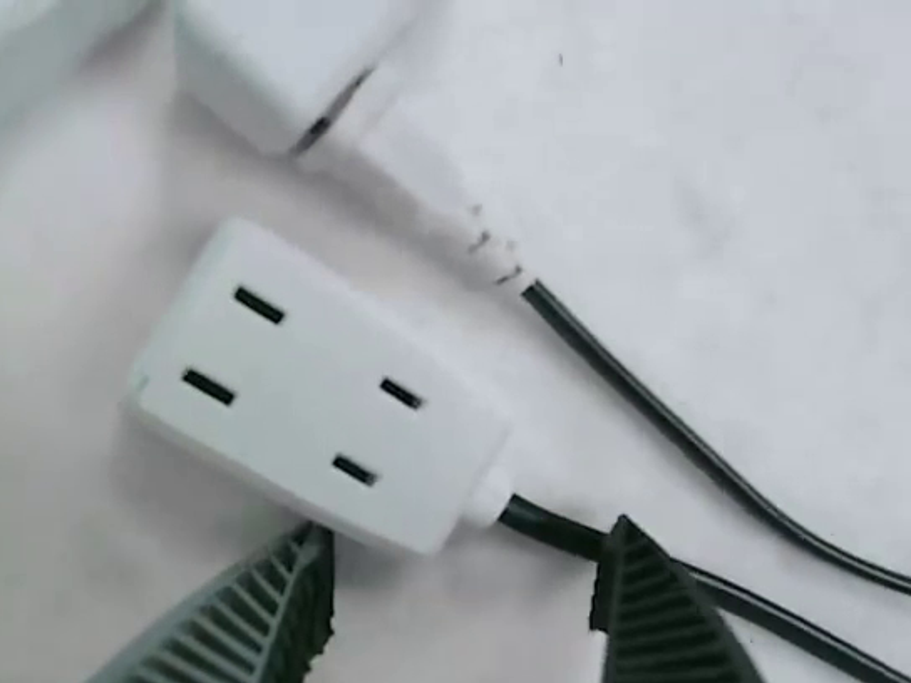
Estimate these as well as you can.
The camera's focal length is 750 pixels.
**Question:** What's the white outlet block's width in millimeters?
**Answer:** ~29 mm.

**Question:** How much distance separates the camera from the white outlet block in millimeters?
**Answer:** ~97 mm.

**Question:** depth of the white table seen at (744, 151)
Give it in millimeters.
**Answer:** ~122 mm.

